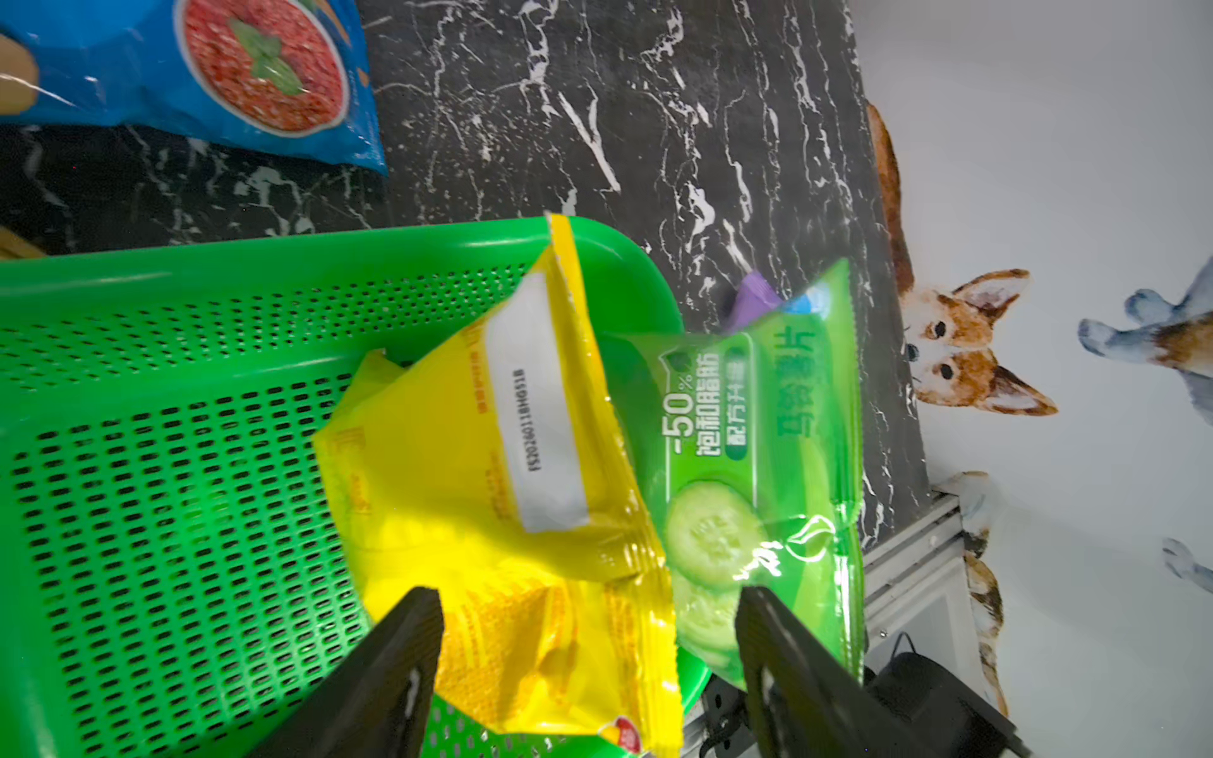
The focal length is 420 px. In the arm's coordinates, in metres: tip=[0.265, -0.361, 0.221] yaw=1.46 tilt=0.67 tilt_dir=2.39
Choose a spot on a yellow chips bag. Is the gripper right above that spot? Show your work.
Yellow chips bag: at (486, 503)
Where the gripper would land: (553, 566)
Gap right in the image ~ -0.017 m
Gap up in the image ~ 0.016 m
Image right, in the arm's axes = (cos(yaw), sin(yaw)) = (cos(1.46), sin(1.46)) = (0.111, 0.994)
Image up, in the arm's axes = (-sin(yaw), cos(yaw)) = (-0.994, 0.111)
Move = gap right * image right + gap up * image up = -0.017 * (0.111, 0.994) + 0.016 * (-0.994, 0.111) = (-0.018, -0.015) m
New position = tip + move = (0.265, -0.361) + (-0.018, -0.015) = (0.247, -0.376) m
Length of the move = sqrt((-0.018)**2 + (-0.015)**2) = 0.023 m
Lined up (within 0.02 m)? 0.023 >= 0.02, so no
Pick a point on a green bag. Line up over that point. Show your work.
Green bag: at (739, 412)
Where the gripper would land: (553, 566)
Gap right in the image ~ 0.075 m
Gap up in the image ~ 0.040 m
Image right, in the arm's axes = (cos(yaw), sin(yaw)) = (cos(1.46), sin(1.46)) = (0.111, 0.994)
Image up, in the arm's axes = (-sin(yaw), cos(yaw)) = (-0.994, 0.111)
Move = gap right * image right + gap up * image up = 0.075 * (0.111, 0.994) + 0.040 * (-0.994, 0.111) = (-0.031, 0.079) m
New position = tip + move = (0.265, -0.361) + (-0.031, 0.079) = (0.234, -0.282) m
Length of the move = sqrt((-0.031)**2 + 0.079**2) = 0.085 m
Lined up before moving (within 0.02 m)? 0.085 >= 0.02, so no
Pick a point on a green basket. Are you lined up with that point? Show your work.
Green basket: at (183, 611)
Where the gripper would land: (553, 566)
Gap right in the image ~ -0.137 m
Gap up in the image ~ -0.061 m
Image right, in the arm's axes = (cos(yaw), sin(yaw)) = (cos(1.46), sin(1.46)) = (0.111, 0.994)
Image up, in the arm's axes = (-sin(yaw), cos(yaw)) = (-0.994, 0.111)
Move = gap right * image right + gap up * image up = -0.137 * (0.111, 0.994) + (-0.061) * (-0.994, 0.111) = (0.045, -0.143) m
New position = tip + move = (0.265, -0.361) + (0.045, -0.143) = (0.310, -0.504) m
Length of the move = sqrt(0.045**2 + (-0.143)**2) = 0.150 m
Lined up (within 0.02 m)? 0.150 >= 0.02, so no
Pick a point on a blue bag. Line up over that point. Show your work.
Blue bag: at (229, 72)
Where the gripper would land: (553, 566)
Gap right in the image ~ -0.114 m
Gap up in the image ~ 0.187 m
Image right, in the arm's axes = (cos(yaw), sin(yaw)) = (cos(1.46), sin(1.46)) = (0.111, 0.994)
Image up, in the arm's axes = (-sin(yaw), cos(yaw)) = (-0.994, 0.111)
Move = gap right * image right + gap up * image up = -0.114 * (0.111, 0.994) + 0.187 * (-0.994, 0.111) = (-0.199, -0.093) m
New position = tip + move = (0.265, -0.361) + (-0.199, -0.093) = (0.066, -0.454) m
Length of the move = sqrt((-0.199)**2 + (-0.093)**2) = 0.220 m
Lined up before moving (within 0.02 m)? 0.220 >= 0.02, so no
